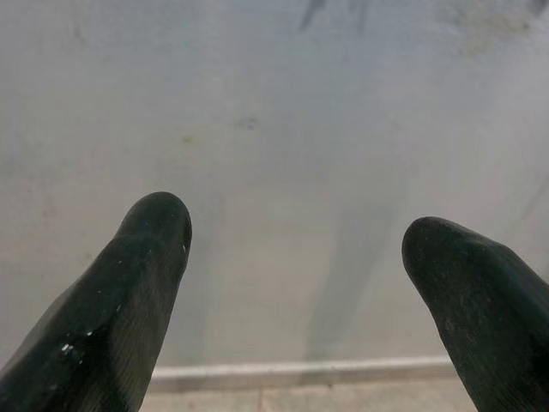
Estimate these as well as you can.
**In this photo, does the spot at (268, 54) lie less than 60 centimetres from the point the shot was taken from? Write 1 for yes and 0 for no.**
1

**Are the camera and the spot at (395, 109) separated by more than 60 centimetres? Write 1 for yes and 0 for no.**
0

**The spot at (226, 16) vs the spot at (358, 89): is the first one farther from the camera? Write 1 for yes and 0 for no.**
0

**What depth does the camera see the spot at (69, 90) at in centimeters? Just the number.**
33.6

**Need depth of the spot at (355, 88) from the camera. In centimeters, please. Just the number.**
37.1

